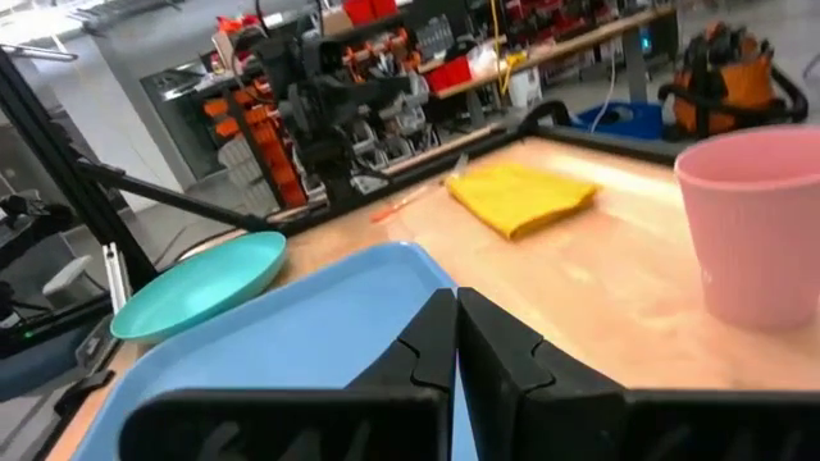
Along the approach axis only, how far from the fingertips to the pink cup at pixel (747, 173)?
About 16.3 centimeters, forward only.
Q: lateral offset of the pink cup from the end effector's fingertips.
Approximately 20.3 centimeters to the right.
